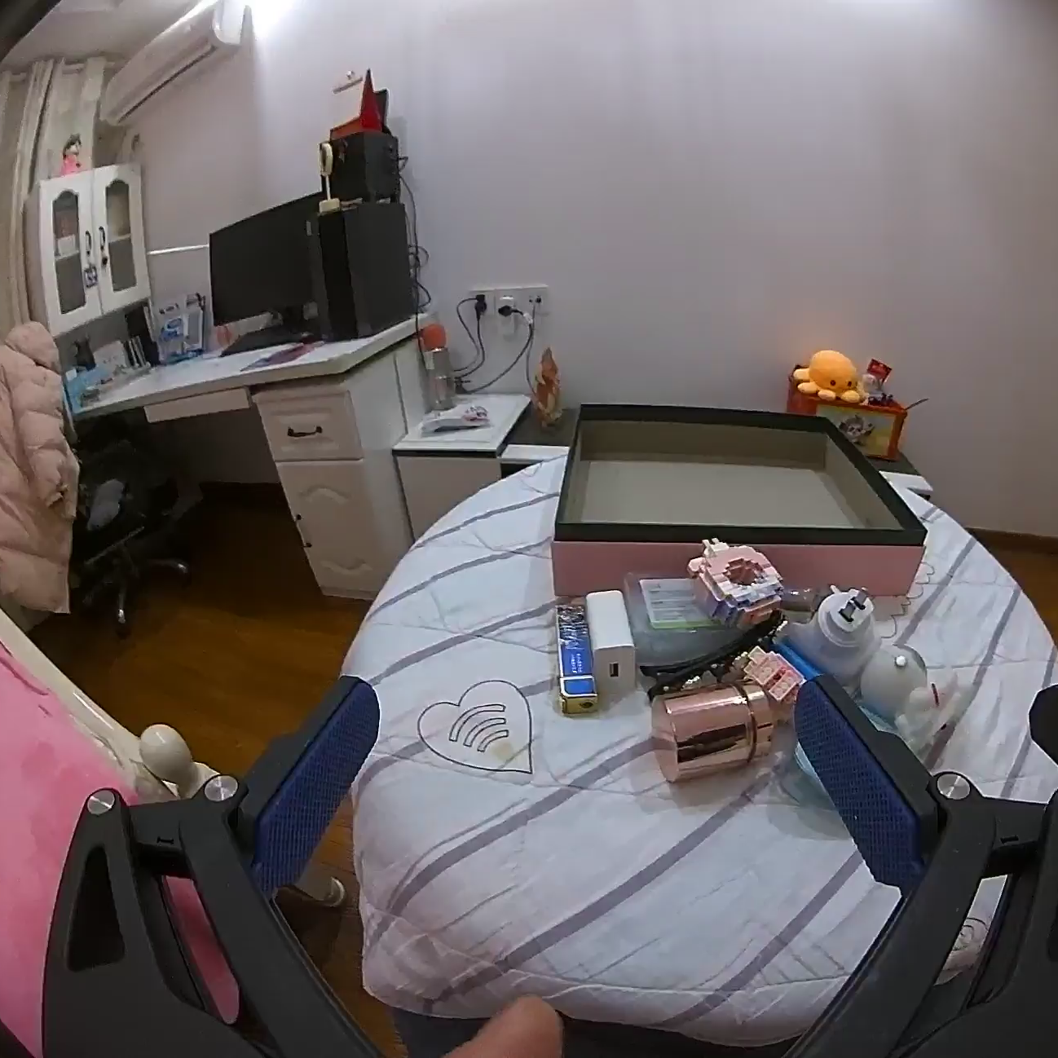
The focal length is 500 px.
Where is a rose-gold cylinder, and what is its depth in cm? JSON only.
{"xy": [713, 737], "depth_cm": 21.9}
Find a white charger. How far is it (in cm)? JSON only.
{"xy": [611, 655], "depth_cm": 27.5}
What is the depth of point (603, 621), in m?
0.290
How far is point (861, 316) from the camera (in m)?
1.255
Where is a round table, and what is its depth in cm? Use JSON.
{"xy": [595, 855], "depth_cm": 20.1}
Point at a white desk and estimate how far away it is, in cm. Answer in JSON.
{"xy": [285, 382], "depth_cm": 103.6}
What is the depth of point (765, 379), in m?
1.419
